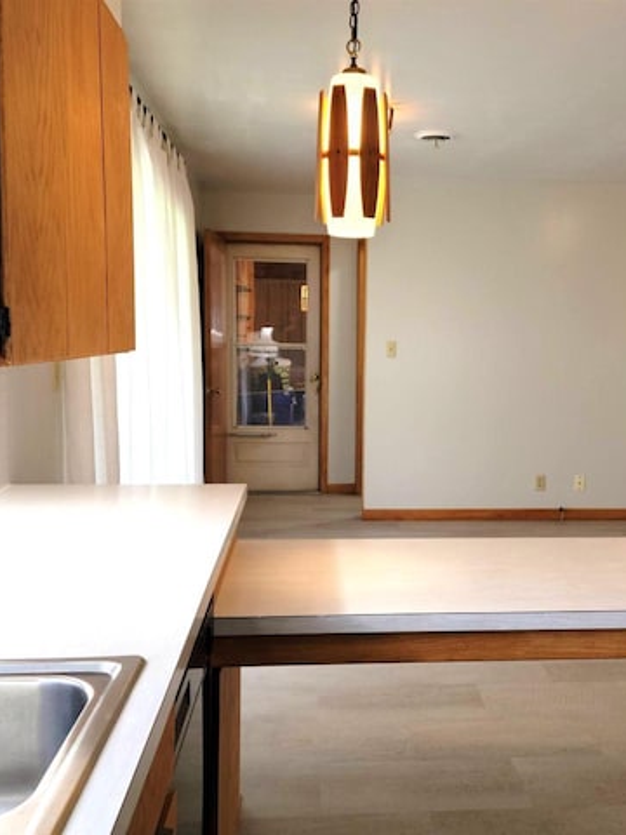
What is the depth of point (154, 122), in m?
4.004
